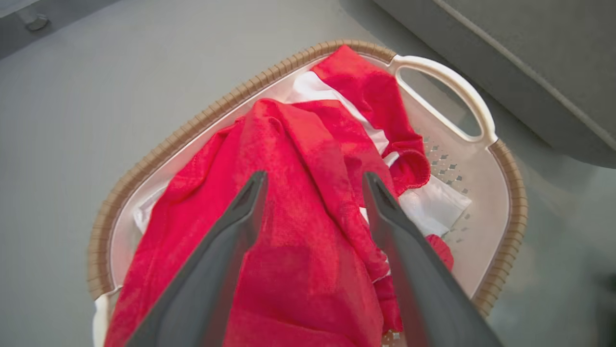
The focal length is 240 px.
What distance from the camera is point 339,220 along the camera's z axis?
0.530ft

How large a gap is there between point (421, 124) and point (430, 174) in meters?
0.05

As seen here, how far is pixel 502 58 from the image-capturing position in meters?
0.30

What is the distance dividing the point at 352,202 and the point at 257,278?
0.260 feet

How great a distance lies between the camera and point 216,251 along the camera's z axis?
6.9 centimetres

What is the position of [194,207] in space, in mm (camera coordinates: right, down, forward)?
(-89, 33, 183)

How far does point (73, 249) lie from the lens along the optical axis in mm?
272

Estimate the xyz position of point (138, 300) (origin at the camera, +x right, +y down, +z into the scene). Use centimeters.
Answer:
(-10.4, 8.2, 13.9)

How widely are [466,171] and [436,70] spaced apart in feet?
0.32

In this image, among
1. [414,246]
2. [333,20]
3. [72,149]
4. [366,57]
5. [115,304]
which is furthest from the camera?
[333,20]

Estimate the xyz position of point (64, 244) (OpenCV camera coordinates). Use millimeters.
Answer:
(-300, 97, 273)

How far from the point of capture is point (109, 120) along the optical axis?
32.7cm

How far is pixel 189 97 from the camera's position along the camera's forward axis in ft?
1.15

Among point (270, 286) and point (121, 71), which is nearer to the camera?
point (270, 286)

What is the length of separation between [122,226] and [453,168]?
28.7 centimetres

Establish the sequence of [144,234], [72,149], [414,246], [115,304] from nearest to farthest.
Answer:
1. [414,246]
2. [115,304]
3. [144,234]
4. [72,149]

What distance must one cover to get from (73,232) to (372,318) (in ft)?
1.17

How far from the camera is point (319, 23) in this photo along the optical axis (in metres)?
0.42

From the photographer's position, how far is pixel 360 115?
241 mm

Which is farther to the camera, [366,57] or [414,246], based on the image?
[366,57]

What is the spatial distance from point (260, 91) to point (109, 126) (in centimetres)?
26.9

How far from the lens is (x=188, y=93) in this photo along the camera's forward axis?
0.35 meters
